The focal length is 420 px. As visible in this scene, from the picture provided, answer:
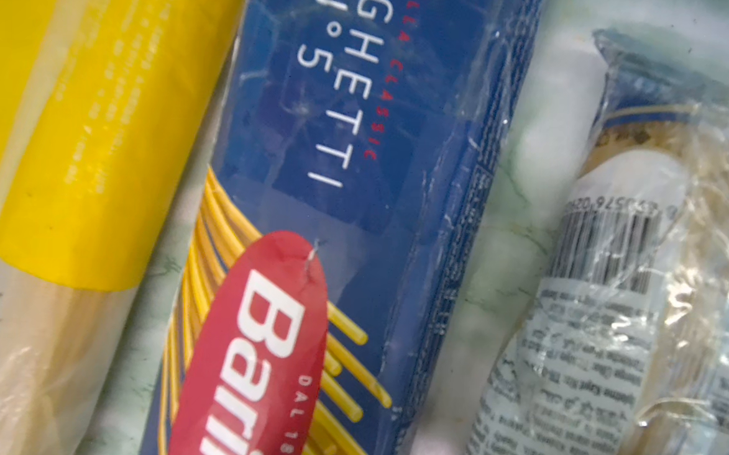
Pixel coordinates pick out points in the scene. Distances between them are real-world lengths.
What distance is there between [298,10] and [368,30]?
0.74 inches

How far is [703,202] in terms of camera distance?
0.09 m

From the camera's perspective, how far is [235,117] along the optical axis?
115 millimetres

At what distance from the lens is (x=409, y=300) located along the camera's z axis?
10.2 centimetres

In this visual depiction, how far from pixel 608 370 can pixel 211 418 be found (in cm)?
9.6

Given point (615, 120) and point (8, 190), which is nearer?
point (615, 120)

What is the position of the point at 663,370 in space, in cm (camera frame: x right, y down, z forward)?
(6.9, 3.1, 8.4)

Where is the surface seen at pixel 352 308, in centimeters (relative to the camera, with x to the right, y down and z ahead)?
(-0.2, 1.9, 10.3)

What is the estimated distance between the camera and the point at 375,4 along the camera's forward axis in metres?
0.11

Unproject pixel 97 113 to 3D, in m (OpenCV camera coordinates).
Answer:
(-0.074, -0.029, 0.134)

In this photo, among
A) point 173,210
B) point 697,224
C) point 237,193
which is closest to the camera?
point 697,224

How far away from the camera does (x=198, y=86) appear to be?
0.14 metres

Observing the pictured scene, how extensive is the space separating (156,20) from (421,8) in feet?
0.26

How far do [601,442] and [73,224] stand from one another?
0.15 m

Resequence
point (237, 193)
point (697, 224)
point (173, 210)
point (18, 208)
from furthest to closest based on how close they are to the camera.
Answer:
point (173, 210) > point (18, 208) > point (237, 193) > point (697, 224)

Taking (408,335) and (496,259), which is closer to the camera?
(408,335)

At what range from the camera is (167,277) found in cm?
16.2

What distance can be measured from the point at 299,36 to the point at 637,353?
0.357 ft

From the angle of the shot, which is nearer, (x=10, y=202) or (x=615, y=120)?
(x=615, y=120)

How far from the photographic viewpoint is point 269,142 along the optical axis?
111mm

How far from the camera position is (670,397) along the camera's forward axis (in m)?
0.08

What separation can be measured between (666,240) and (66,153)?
161 millimetres

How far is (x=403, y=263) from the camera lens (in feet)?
0.34
